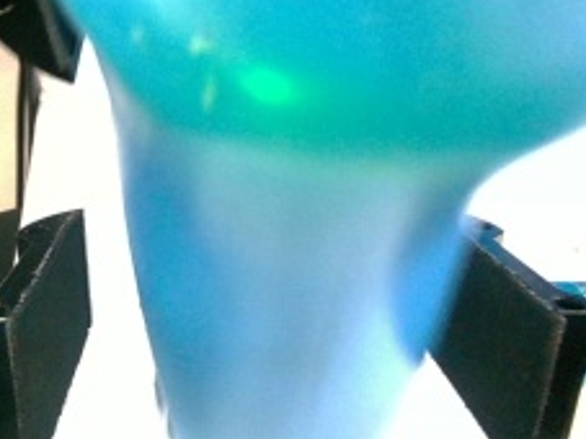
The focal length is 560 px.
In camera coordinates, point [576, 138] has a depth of 33 cm.
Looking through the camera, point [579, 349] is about 8 cm away.
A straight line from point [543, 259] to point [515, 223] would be 2 cm long.
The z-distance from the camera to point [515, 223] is 29 cm.
